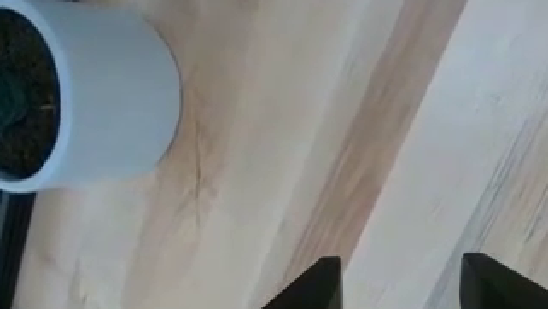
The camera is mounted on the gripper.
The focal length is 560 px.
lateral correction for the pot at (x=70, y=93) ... Left
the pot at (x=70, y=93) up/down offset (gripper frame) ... Up by 0.3 inches
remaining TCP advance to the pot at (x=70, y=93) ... 6.1 inches
